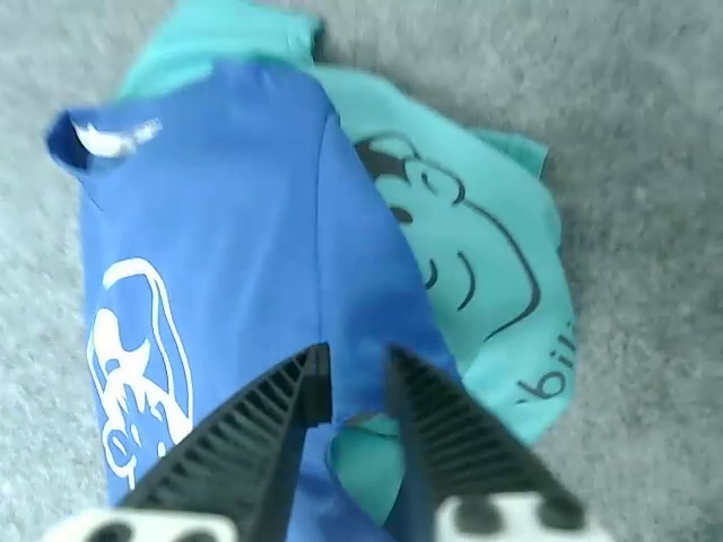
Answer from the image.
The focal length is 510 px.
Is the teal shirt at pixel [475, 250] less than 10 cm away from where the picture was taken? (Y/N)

N

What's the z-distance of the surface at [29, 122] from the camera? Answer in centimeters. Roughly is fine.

31 cm

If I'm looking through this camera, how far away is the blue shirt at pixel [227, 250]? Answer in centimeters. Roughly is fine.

18 cm

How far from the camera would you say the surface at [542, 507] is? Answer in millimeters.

76 mm

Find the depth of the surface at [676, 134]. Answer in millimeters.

227 mm

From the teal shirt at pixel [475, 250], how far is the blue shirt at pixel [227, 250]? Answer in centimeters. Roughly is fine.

9 cm

